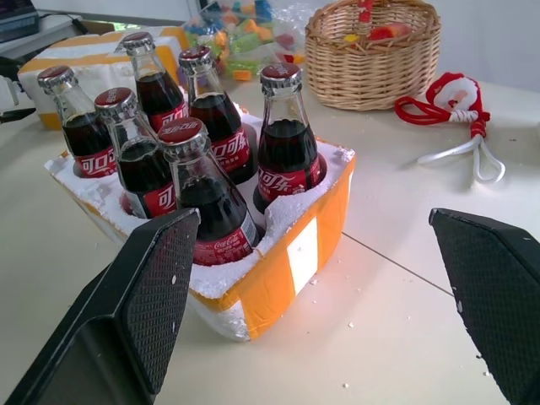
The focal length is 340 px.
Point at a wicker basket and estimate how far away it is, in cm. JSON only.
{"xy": [364, 75], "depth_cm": 45.3}
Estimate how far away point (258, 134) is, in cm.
31.2
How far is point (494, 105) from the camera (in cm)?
47.2
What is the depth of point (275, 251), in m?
0.219
